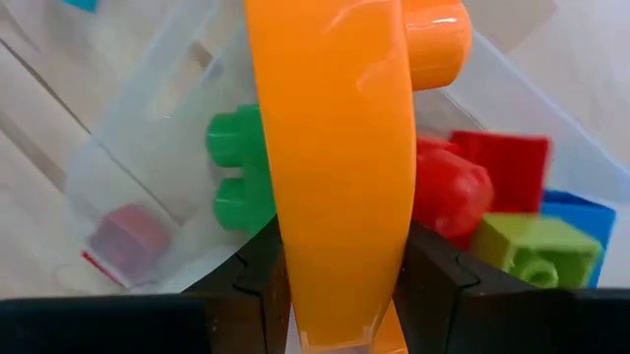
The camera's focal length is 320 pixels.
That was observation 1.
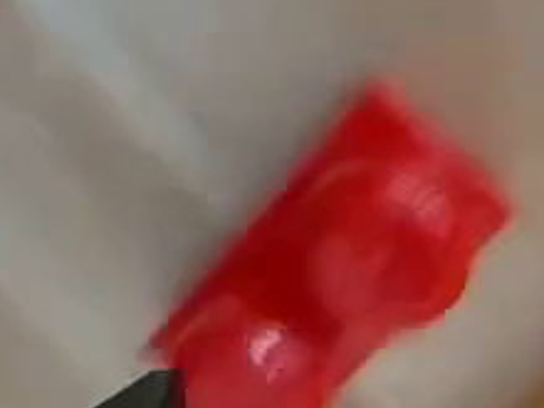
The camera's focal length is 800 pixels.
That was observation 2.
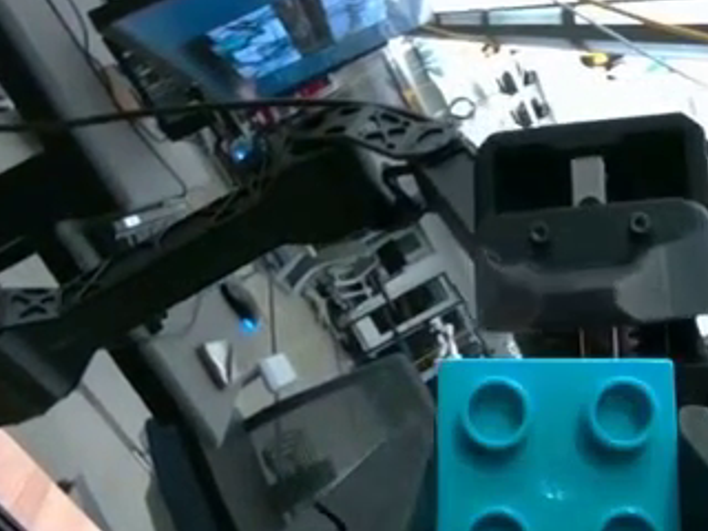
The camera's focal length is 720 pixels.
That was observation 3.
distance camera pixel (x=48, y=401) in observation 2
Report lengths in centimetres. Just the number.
17.2
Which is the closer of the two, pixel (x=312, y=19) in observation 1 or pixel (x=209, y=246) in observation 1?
pixel (x=312, y=19) in observation 1
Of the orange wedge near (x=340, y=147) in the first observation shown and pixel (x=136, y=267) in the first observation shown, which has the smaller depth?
orange wedge near (x=340, y=147) in the first observation shown
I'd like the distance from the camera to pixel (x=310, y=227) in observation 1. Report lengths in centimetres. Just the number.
8.2
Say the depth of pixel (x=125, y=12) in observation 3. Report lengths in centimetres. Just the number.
79.8
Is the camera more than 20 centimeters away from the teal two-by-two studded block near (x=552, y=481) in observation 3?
nope
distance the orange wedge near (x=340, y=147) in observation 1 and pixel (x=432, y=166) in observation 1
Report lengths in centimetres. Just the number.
5.3
